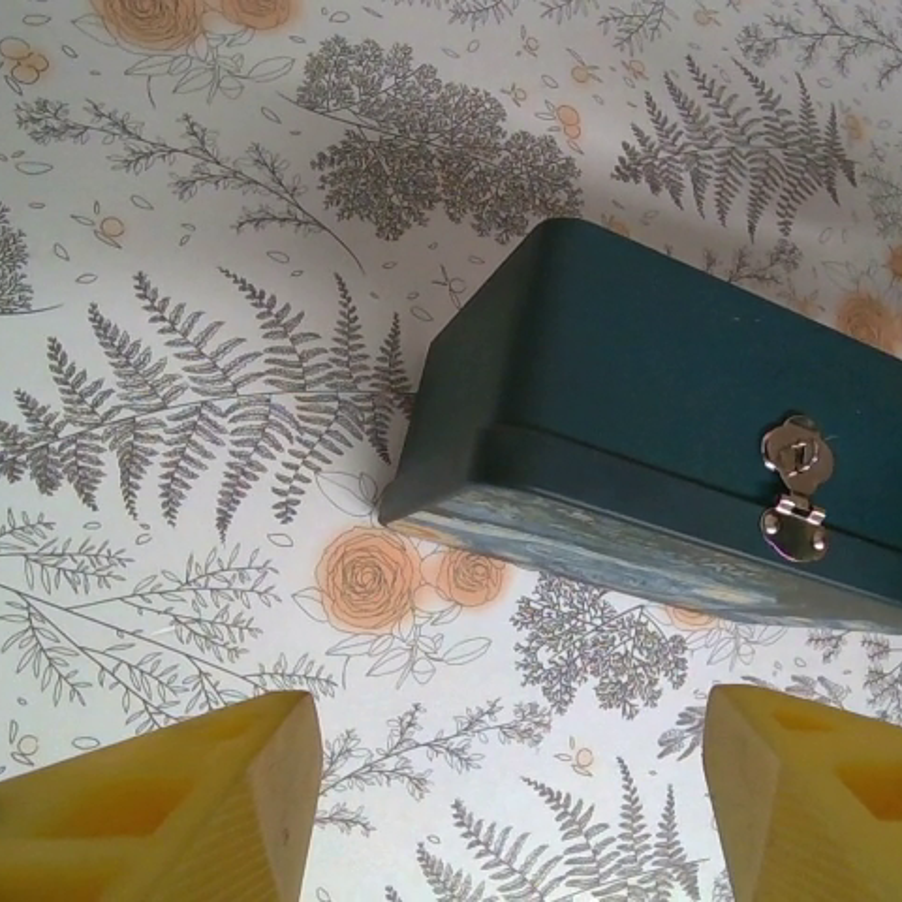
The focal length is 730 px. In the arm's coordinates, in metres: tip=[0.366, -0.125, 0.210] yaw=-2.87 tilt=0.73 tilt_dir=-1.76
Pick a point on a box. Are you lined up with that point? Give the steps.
Box: pixel (703, 433)
Spot straight below the gripper: (318, 640)
Offset right in the picture ≈ 0.080 m
Offset up in the picture ≈ 0.057 m
Picture right, in the arm's axes = (cos(yaw), sin(yaw)) = (cos(-2.87), sin(-2.87)) = (-0.963, -0.268)
Picture up, in the arm's axes = (-sin(yaw), cos(yaw)) = (0.268, -0.963)
Move = offset right × picture right + offset up × picture up = 0.080 × (-0.963, -0.268) + 0.057 × (0.268, -0.963) = (-0.062, -0.076) m
Goal = tip + move = (0.366, -0.125) + (-0.062, -0.076) = (0.304, -0.201) m
Length of the move = √((-0.062)² + (-0.076)²) = 0.098 m
Lined up (within 0.02 m)? 0.098 ≥ 0.02, so no
